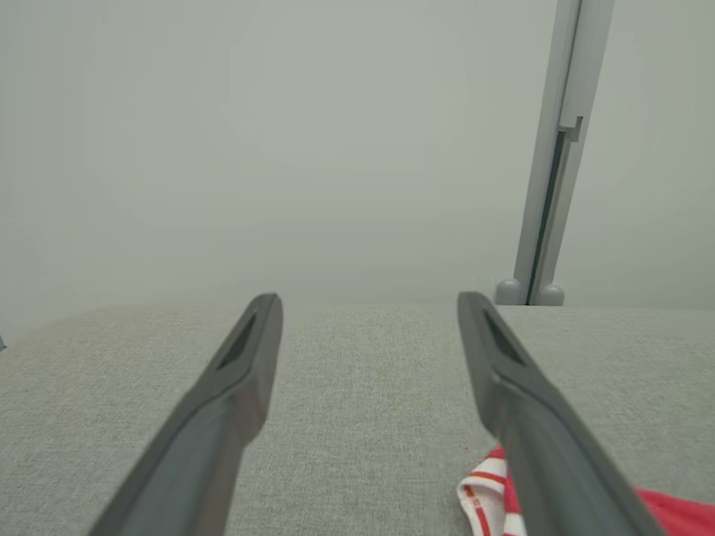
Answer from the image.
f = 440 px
Question: How far back from the lens is the spot at pixel column 661, row 58 in m? Answer in JSON.
Answer: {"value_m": 0.560}

Question: The spot at pixel column 195, row 280 or the spot at pixel column 588, row 465, farther from camera? Answer in JSON.
Answer: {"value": "spot at pixel column 195, row 280"}

Question: Tell me which of the spot at pixel column 385, row 484 and the spot at pixel column 129, row 251 is more distant from the lens. Answer in JSON.
Answer: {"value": "spot at pixel column 129, row 251"}

Question: How far off is the spot at pixel column 661, row 58 from the spot at pixel column 129, row 251 in m? Answer in JSON.
Answer: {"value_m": 0.854}

Question: Please tell me the depth of the spot at pixel column 32, row 114 as seen from the camera. (in m) Answer in JSON.
Answer: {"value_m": 0.674}

Question: Between the spot at pixel column 588, row 465 and the spot at pixel column 395, row 494, what's the distance in m? Answer in JSON.
Answer: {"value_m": 0.187}

Question: Tell me the distance from the viewpoint to the spot at pixel column 395, row 494. (in m) Answer in JSON.
Answer: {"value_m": 0.225}

